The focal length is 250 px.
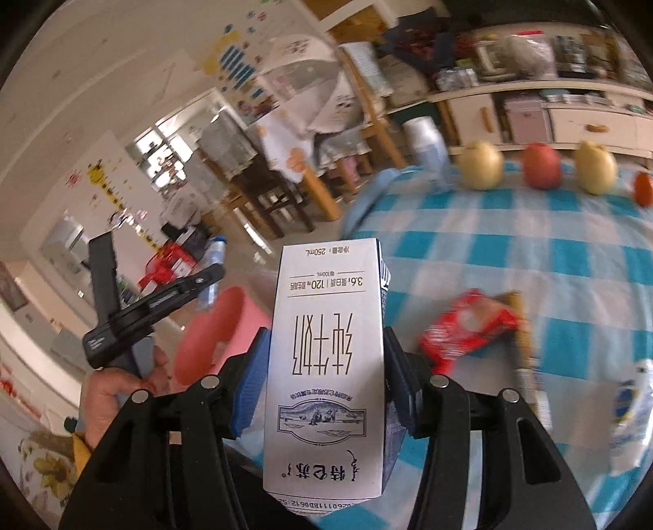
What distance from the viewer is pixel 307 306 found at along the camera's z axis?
11.8 cm

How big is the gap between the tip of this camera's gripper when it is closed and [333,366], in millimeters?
30

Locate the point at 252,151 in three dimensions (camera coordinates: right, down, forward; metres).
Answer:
(-0.391, -0.610, 1.151)

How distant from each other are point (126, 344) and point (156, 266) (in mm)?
3072

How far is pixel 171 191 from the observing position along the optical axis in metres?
2.798

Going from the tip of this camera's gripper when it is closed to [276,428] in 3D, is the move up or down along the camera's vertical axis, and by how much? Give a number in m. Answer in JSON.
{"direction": "down", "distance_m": 0.032}

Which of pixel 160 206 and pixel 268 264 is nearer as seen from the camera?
pixel 268 264

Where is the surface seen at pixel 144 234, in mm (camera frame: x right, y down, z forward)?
(-2414, -466, 2618)

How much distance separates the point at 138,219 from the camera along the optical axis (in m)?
2.549

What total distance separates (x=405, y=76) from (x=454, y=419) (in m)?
1.620

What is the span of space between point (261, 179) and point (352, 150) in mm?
592

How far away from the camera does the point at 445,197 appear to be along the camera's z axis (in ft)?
1.263

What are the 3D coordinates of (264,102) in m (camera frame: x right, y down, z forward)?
(-0.531, -1.383, 1.686)

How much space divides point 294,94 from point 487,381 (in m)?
1.494

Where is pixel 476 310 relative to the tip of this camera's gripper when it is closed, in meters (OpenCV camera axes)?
(0.135, 0.001, 0.072)

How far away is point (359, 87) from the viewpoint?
1050 millimetres

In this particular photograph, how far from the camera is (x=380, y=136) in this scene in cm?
125.6

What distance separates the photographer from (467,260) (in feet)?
0.911

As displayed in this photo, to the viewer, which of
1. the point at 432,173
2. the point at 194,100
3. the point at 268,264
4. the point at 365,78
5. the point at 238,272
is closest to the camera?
the point at 432,173

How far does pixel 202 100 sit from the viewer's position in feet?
11.476

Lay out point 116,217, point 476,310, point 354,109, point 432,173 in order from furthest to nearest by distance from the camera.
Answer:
point 116,217
point 354,109
point 432,173
point 476,310

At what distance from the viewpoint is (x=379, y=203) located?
48.8 cm

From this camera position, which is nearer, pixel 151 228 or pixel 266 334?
pixel 266 334

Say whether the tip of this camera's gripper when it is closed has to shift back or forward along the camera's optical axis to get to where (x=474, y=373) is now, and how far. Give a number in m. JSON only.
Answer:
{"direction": "forward", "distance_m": 0.058}

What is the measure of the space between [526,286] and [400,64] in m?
1.491

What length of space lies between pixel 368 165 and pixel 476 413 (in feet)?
6.332

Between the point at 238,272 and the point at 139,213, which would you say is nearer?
the point at 238,272
